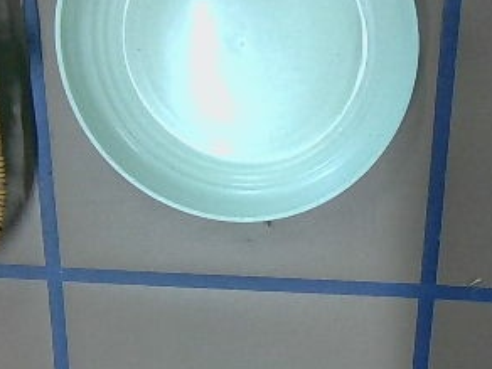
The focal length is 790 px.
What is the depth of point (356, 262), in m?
0.491
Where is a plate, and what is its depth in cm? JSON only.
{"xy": [238, 37], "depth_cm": 44.1}
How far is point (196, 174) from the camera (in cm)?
46.1
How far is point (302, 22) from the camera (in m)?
0.437
